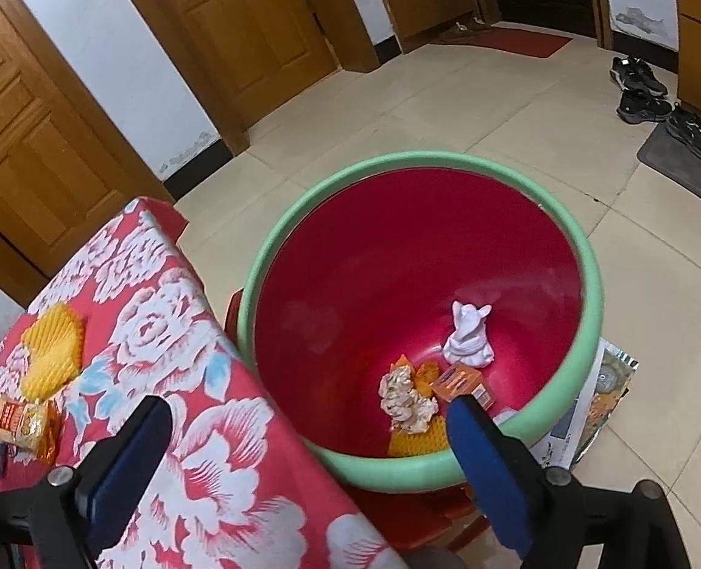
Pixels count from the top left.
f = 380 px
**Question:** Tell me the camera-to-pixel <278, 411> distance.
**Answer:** It's about 17 cm away.

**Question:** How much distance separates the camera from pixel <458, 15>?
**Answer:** 189 cm, roughly.

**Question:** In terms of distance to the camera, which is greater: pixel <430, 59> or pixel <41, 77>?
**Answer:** The farther one is pixel <430, 59>.

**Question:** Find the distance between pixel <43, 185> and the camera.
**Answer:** 135 cm from the camera.

